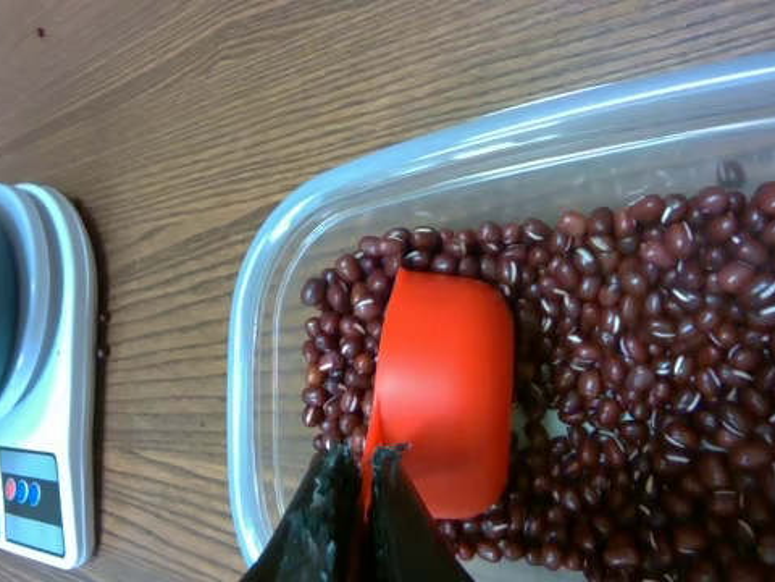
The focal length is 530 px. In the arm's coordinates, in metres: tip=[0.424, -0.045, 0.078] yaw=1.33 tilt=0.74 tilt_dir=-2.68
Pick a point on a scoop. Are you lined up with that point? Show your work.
Scoop: at (443, 396)
Spot straight below the gripper: (431, 456)
Offset right in the image: about 0.003 m
Offset up in the image: about 0.013 m
Image right, in the arm's axes = (cos(yaw), sin(yaw)) = (cos(1.33), sin(1.33)) = (0.238, 0.971)
Image up, in the arm's axes = (-sin(yaw), cos(yaw)) = (-0.971, 0.238)
Move = offset right * image right + offset up * image up = 0.003 * (0.238, 0.971) + 0.013 * (-0.971, 0.238) = (-0.012, 0.006) m
New position = tip + move = (0.424, -0.045) + (-0.012, 0.006) = (0.412, -0.039) m
Length of the move = sqrt((-0.012)^2 + 0.006^2) = 0.013 m
Lined up (within 0.02 m)? 0.013 < 0.02, so yes
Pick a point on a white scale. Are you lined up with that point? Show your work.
White scale: at (18, 458)
Spot straight below the gripper: (431, 456)
Offset right in the image: about -0.280 m
Offset up in the image: about -0.041 m
Image right, in the arm's axes = (cos(yaw), sin(yaw)) = (cos(1.33), sin(1.33)) = (0.238, 0.971)
Image up, in the arm's axes = (-sin(yaw), cos(yaw)) = (-0.971, 0.238)
Move = offset right * image right + offset up * image up = -0.280 * (0.238, 0.971) + (-0.041) * (-0.971, 0.238) = (-0.027, -0.282) m
New position = tip + move = (0.424, -0.045) + (-0.027, -0.282) = (0.397, -0.327) m
Length of the move = sqrt((-0.027)^2 + (-0.282)^2) = 0.283 m
Lined up (within 0.02 m)? 0.283 >= 0.02, so no
